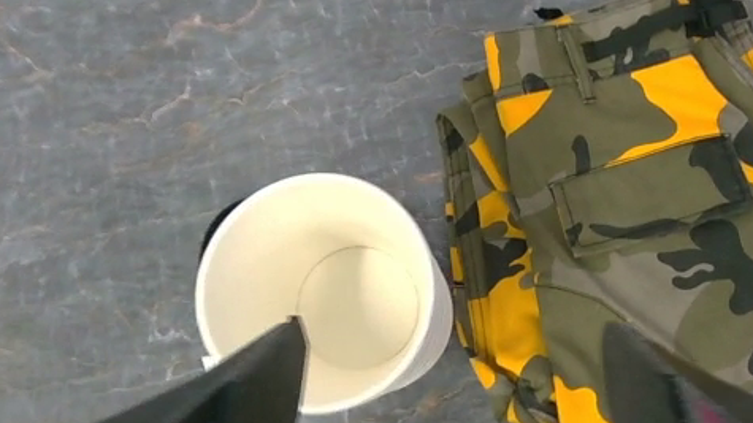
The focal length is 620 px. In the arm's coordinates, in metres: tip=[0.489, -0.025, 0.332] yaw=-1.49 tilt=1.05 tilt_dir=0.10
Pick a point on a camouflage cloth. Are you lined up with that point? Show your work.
Camouflage cloth: at (653, 184)
Spot straight below the gripper: (468, 354)
Gap right in the picture ≈ 0.130 m
Gap up in the picture ≈ 0.114 m
Picture right, in the arm's axes = (cos(yaw), sin(yaw)) = (cos(-1.49), sin(-1.49)) = (0.081, -0.997)
Picture up, in the arm's axes = (-sin(yaw), cos(yaw)) = (0.997, 0.081)
Move = gap right × picture right + gap up × picture up = 0.130 × (0.081, -0.997) + 0.114 × (0.997, 0.081) = (0.124, -0.120) m
New position = tip + move = (0.489, -0.025) + (0.124, -0.120) = (0.613, -0.145) m
Distance to move = √(0.124² + (-0.120)²) = 0.173 m
Lined up (within 0.02 m)? 0.173 ≥ 0.02, so no
